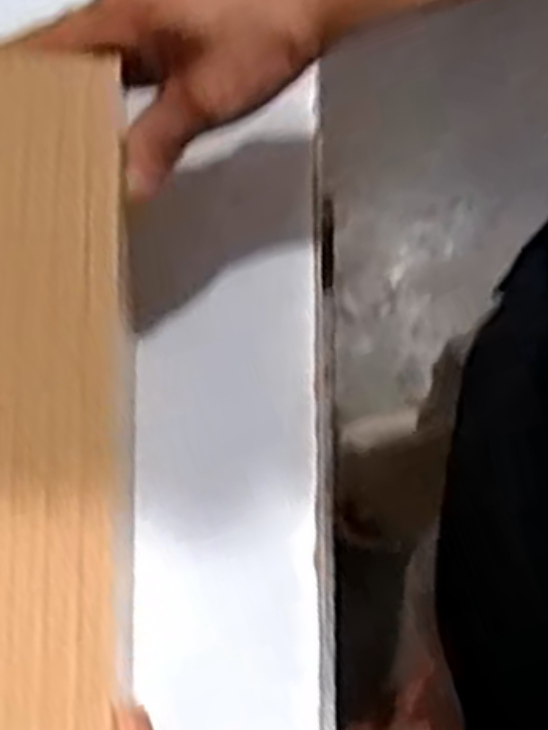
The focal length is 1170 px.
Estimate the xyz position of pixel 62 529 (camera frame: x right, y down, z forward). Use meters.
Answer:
(-0.076, 0.059, 0.413)

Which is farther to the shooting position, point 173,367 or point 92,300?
point 173,367

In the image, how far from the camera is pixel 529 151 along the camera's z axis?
1594mm

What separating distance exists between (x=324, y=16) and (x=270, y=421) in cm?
20.0

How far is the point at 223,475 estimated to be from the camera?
57.2 cm

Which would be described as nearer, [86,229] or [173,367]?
[86,229]

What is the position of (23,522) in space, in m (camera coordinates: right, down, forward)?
(-0.089, 0.056, 0.408)

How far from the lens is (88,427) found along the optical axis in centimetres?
43.1

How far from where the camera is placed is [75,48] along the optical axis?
456mm

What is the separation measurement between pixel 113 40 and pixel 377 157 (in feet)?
3.695

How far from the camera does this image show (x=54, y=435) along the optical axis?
426 mm

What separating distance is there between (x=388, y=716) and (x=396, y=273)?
56.5cm

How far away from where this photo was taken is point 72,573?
41.4 centimetres

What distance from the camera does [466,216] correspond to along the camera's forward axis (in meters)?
1.585

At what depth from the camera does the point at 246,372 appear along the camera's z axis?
58.2 cm

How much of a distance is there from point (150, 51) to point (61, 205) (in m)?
0.071

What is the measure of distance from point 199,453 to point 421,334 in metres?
1.004

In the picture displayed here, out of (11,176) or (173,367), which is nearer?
(11,176)

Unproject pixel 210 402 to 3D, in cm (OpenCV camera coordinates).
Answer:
(-3.2, 1.9, 57.7)

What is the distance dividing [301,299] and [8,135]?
0.194 meters

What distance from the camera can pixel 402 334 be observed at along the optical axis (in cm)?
154.8
